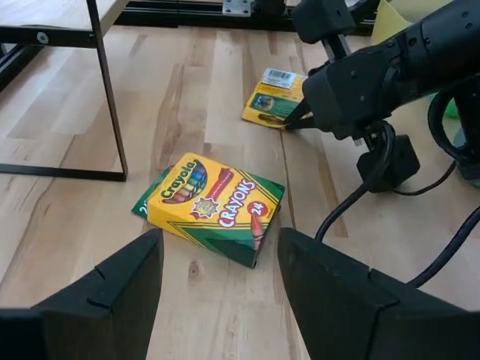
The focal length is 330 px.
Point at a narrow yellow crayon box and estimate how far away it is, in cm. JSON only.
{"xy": [213, 203], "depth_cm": 26.4}
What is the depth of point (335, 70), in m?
0.245
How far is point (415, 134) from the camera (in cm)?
37.4
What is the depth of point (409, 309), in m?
0.058
